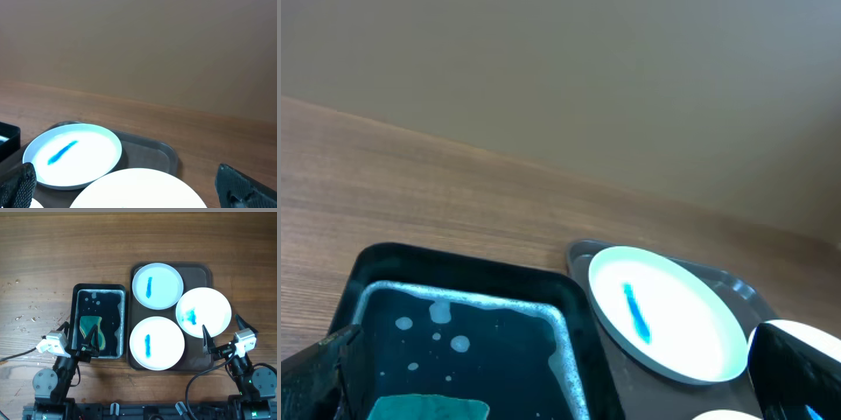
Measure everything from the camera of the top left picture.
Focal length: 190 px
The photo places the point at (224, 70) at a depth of 21 inches.
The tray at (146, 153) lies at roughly 16 inches from the camera.
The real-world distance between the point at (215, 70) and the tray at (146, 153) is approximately 13 inches.
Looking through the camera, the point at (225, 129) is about 20 inches away.
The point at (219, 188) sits 4 inches from the camera.
